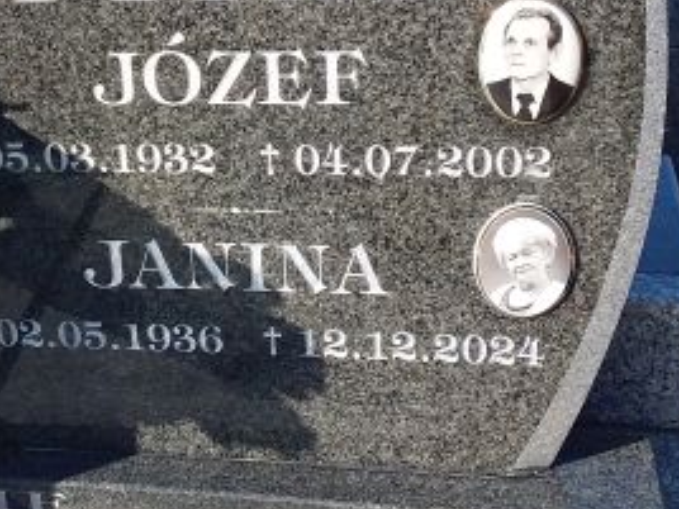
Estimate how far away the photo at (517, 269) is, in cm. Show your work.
Edges: (523, 204), (523, 320)
Actual size ≈ 10.2 cm
Apparent size = 320 - 204 = 116 px
Focal length ≈ 1310 px
Depth = focal length * actual size / apparent size = 1310 * 10.2 / 116 = 115.2 cm
